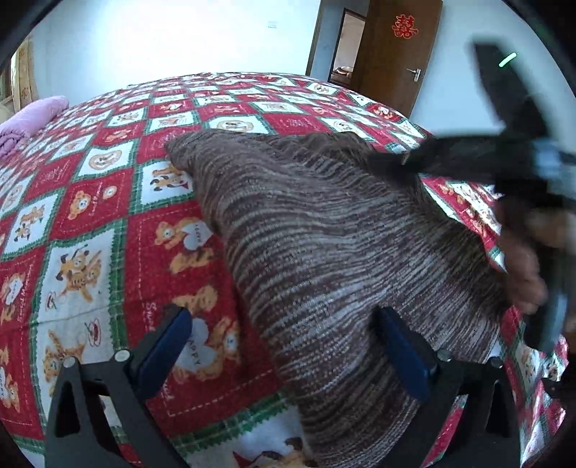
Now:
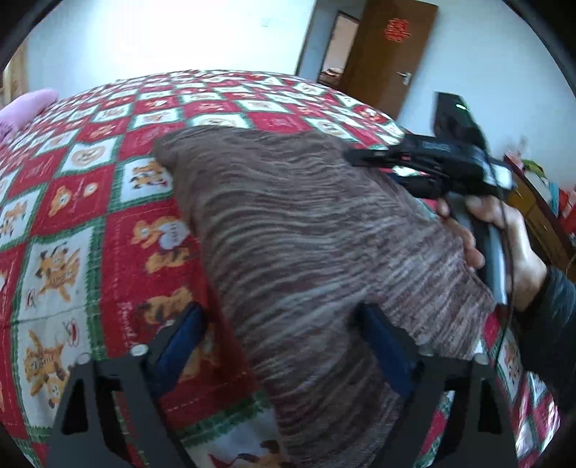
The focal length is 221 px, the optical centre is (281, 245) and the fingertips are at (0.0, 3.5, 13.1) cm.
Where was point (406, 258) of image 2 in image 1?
[425, 256]
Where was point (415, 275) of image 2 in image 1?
[435, 273]
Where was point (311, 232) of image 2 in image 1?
[332, 233]
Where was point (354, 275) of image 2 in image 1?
[375, 275]
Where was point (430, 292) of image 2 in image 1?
[450, 289]
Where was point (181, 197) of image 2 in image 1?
[202, 199]
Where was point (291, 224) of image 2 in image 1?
[312, 224]
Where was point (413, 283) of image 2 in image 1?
[432, 281]
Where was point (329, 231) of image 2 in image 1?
[350, 232]
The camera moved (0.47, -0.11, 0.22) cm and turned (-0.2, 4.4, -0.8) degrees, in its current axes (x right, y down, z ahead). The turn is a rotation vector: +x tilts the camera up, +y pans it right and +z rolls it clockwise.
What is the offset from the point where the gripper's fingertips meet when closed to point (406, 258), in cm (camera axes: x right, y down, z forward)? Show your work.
Same point in image 1: (425, 256)
Lens distortion: too large to triangulate
Depth by eye: about 12.5 cm
Right of the camera: about 8.0 cm
Down from the camera: about 0.8 cm
Offset = (right, down, depth) - fingertips = (8.0, 0.8, 12.5) - (0.0, 3.5, 13.1) = (8.0, -2.7, -0.6) cm
Is that point where the fingertips would close? no
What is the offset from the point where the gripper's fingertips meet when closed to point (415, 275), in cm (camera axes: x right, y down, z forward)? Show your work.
Same point in image 1: (435, 273)
Lens distortion: too large to triangulate
Depth by eye: about 11.9 cm
Right of the camera: about 8.4 cm
Down from the camera: about 1.9 cm
Offset = (right, down, depth) - fingertips = (8.4, 1.9, 11.9) - (0.0, 3.5, 13.1) = (8.4, -1.6, -1.2) cm
Is that point where the fingertips would close? no
